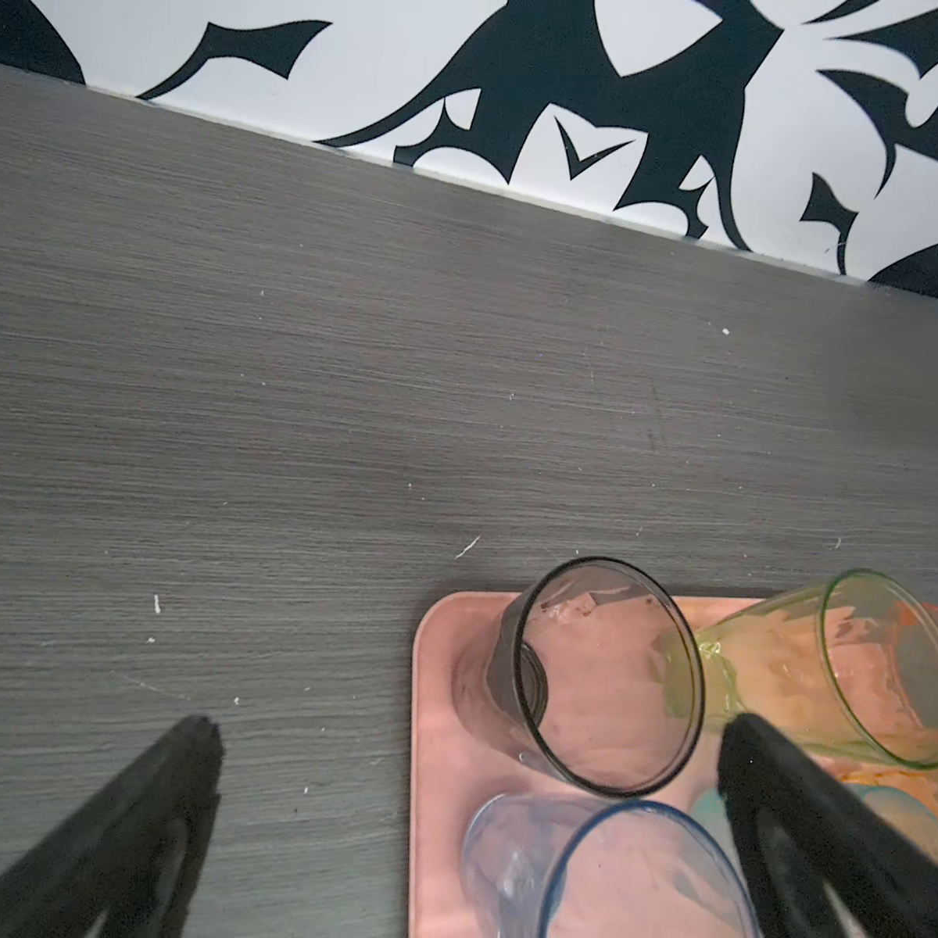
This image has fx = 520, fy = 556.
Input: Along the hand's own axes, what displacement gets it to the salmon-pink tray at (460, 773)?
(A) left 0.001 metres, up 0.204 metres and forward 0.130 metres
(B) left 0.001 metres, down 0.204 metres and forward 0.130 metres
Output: B
